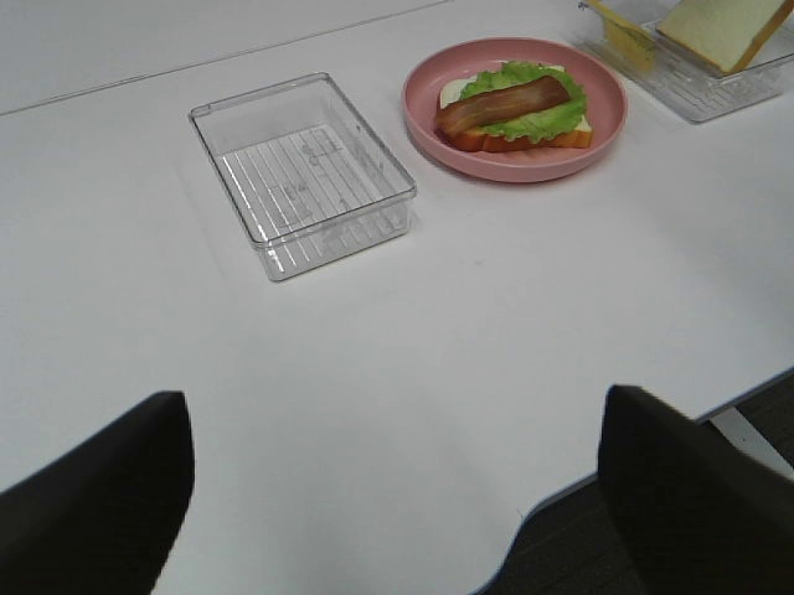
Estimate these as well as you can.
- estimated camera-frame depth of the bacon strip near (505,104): 55.3 cm
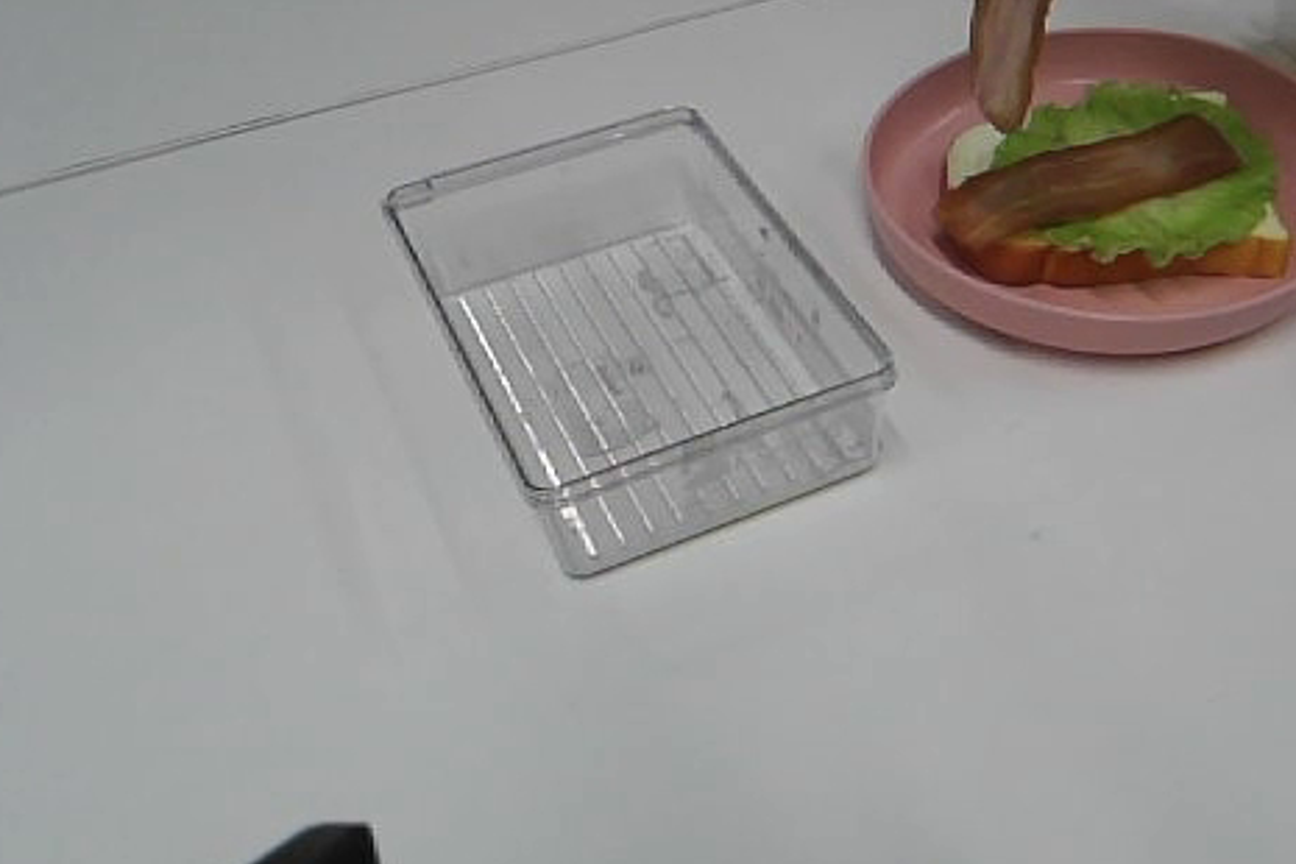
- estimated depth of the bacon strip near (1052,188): 55.2 cm
